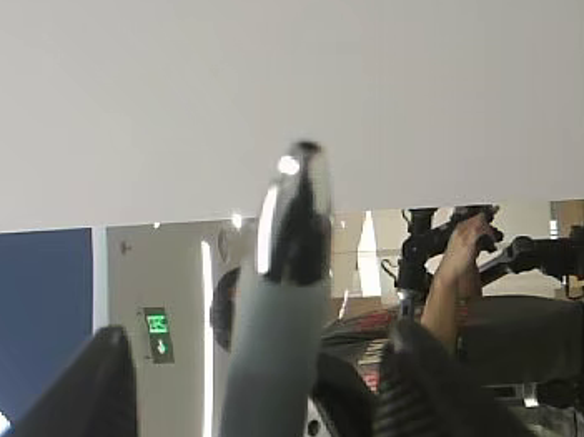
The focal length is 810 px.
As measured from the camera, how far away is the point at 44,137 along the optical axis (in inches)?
46.66

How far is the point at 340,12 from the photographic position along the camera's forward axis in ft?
3.487

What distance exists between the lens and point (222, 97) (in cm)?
111.5

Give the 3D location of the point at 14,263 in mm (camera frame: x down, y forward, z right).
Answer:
(185, 3346, -1147)

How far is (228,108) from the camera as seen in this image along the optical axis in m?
1.116

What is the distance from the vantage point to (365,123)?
1084 millimetres

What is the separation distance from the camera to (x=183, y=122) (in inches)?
44.59

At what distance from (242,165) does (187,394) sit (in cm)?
462.3

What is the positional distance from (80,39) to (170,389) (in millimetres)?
4570

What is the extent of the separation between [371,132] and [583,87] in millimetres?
266

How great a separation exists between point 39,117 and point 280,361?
3.781ft

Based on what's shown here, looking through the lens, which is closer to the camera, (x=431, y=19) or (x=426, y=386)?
(x=426, y=386)

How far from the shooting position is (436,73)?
1.056m

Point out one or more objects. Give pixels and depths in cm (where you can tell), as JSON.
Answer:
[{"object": "ceiling", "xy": [305, 58], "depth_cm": 108.3}, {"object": "grey pen", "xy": [275, 309]}]

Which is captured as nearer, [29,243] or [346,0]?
[346,0]

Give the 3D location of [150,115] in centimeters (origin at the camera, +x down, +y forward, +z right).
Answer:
(-14.6, 114.1, -20.0)

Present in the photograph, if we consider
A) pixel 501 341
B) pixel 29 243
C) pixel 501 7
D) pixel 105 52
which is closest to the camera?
pixel 501 7

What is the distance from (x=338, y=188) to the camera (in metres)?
1.106
